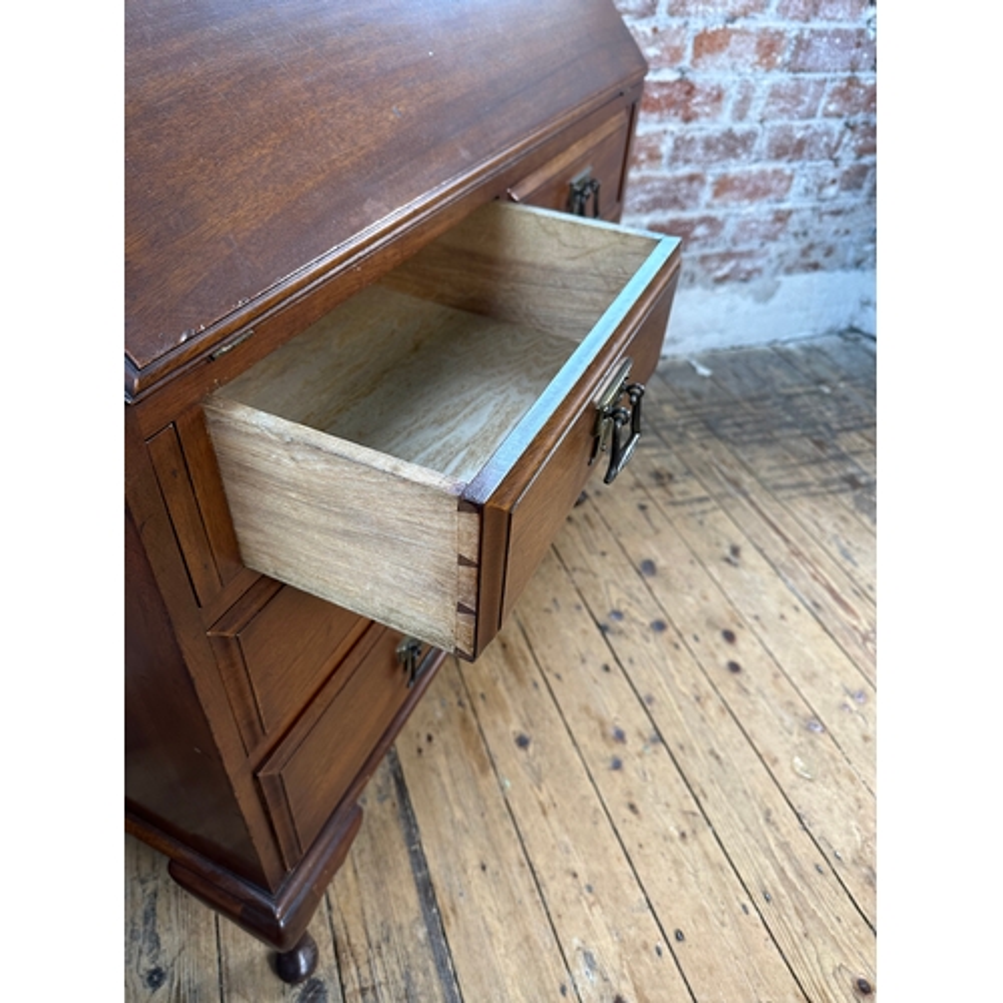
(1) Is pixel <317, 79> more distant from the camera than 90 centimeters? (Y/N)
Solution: Y
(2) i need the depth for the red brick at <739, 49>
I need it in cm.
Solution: roughly 239.9 centimeters
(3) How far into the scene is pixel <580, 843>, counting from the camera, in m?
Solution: roughly 1.782 meters
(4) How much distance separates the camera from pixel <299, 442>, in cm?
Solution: roughly 113.1 centimeters
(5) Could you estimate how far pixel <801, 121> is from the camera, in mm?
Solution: roughly 2588 millimeters
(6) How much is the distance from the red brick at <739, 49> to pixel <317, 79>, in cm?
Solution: roughly 138.8 centimeters
